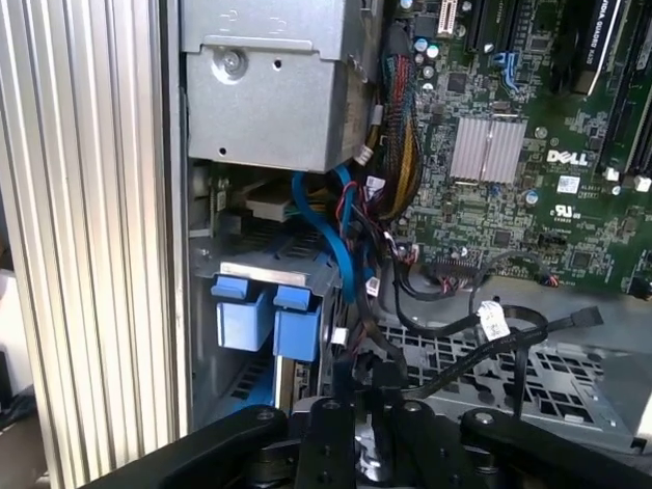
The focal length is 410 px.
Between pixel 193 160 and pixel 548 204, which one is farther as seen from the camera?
pixel 548 204

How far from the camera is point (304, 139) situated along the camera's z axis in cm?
16.8

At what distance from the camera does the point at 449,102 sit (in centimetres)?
28.4

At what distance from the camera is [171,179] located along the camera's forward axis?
0.593 feet

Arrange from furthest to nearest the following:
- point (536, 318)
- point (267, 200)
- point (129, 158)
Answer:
point (129, 158) > point (536, 318) > point (267, 200)

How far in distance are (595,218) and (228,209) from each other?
9.90 inches

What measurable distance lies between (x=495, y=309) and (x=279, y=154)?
0.462 feet

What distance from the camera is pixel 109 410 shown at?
1.541 ft

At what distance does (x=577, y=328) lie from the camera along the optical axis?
32.4 cm

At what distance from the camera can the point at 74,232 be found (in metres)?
0.41

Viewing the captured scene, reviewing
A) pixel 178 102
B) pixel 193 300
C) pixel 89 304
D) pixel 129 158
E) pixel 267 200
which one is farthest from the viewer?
pixel 89 304

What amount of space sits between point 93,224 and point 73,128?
0.300ft

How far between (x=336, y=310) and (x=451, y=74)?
177 mm

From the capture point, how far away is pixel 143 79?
35.0 centimetres

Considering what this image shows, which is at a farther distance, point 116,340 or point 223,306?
point 116,340

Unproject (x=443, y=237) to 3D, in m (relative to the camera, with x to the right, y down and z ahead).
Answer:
(0.090, -0.006, 0.312)

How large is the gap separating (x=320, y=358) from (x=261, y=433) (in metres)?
0.12

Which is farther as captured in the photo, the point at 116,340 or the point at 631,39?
the point at 116,340

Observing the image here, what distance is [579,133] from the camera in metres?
0.27

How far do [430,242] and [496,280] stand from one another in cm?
6.5

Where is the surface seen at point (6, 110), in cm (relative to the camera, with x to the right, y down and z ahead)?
(-30.3, -12.7, 38.5)

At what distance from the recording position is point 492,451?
0.313 feet

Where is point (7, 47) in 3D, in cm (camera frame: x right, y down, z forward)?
(-28.6, -17.7, 36.6)
